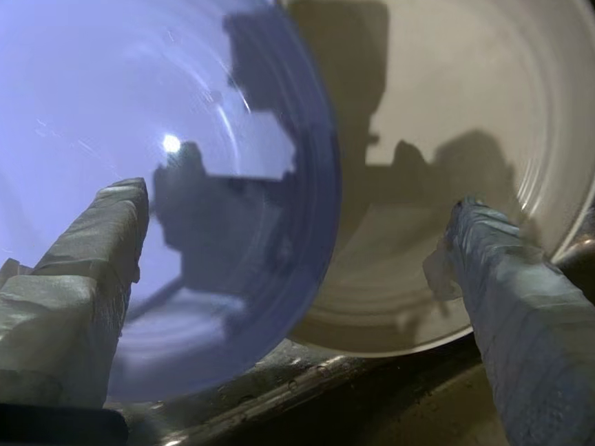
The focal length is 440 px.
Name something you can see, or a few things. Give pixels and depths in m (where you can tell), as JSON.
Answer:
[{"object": "beige plate", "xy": [468, 85]}, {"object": "lavender plate", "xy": [20, 133], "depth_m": 0.199}]

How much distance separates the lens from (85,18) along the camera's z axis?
0.184 metres

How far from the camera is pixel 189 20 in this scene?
0.192 meters

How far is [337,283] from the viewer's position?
0.264 metres

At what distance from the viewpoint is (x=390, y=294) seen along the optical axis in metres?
0.273

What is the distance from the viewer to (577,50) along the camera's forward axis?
23.3 centimetres

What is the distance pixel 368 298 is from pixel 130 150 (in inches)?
6.25

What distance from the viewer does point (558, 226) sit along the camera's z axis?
0.262m

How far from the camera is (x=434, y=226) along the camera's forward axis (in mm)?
271

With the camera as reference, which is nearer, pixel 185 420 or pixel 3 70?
pixel 3 70

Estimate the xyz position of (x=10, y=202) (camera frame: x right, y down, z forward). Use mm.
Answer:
(-142, -11, 206)

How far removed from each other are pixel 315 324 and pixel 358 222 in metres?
0.063

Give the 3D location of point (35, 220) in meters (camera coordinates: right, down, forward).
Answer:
(-0.131, -0.001, 0.210)

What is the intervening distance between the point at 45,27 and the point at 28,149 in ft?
0.185

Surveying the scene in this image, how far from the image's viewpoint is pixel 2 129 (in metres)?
0.197

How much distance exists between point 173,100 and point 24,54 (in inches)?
2.65
